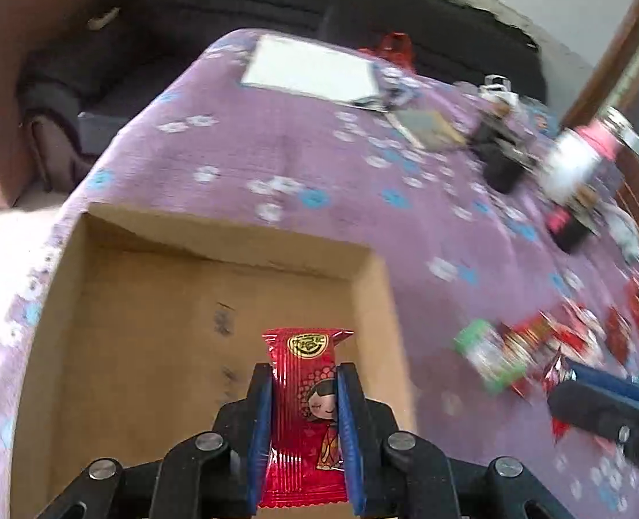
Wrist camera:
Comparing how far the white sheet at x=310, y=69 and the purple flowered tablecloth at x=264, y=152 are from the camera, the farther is the white sheet.
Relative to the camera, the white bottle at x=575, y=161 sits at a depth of 0.425 meters.
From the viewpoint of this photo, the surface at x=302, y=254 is 0.239 meters away.
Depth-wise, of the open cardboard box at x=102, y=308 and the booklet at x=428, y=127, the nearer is the open cardboard box.
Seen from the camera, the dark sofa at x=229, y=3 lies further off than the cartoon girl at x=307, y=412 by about 0.966 meters.
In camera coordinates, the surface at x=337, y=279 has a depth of 0.259 meters.
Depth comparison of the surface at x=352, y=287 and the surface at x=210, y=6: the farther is the surface at x=210, y=6.
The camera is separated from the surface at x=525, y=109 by 1.071 meters.
